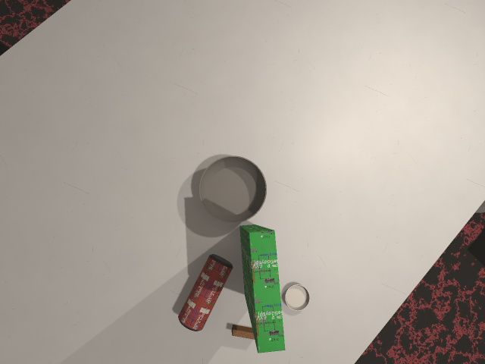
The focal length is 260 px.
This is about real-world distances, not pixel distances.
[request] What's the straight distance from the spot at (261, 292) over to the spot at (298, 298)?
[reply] 0.266 metres.
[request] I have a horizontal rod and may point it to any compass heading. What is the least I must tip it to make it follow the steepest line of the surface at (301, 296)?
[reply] 1 degree.
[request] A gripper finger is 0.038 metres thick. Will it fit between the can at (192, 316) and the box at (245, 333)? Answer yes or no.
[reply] Yes.
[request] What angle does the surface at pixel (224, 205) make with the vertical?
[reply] 90 degrees.
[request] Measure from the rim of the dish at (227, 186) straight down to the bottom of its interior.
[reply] 0.037 metres.
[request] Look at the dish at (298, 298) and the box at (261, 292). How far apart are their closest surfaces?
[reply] 0.049 metres.
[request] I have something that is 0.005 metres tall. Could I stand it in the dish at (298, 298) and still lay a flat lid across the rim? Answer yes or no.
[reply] Yes.
